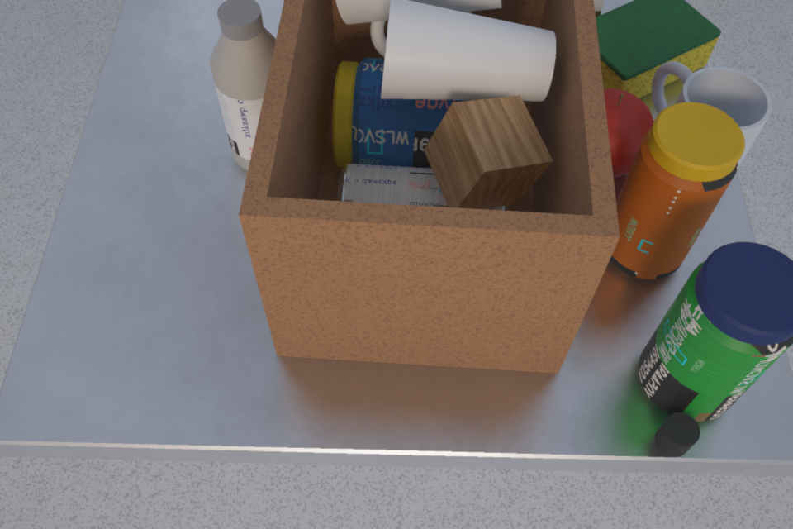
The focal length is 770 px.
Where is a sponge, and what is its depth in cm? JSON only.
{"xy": [652, 42], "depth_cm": 67.1}
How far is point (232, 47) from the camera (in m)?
0.55
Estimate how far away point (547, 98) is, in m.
0.59
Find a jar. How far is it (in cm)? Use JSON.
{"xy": [720, 331], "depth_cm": 43.9}
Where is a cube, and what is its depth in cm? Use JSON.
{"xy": [486, 153], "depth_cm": 48.5}
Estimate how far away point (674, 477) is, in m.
1.23
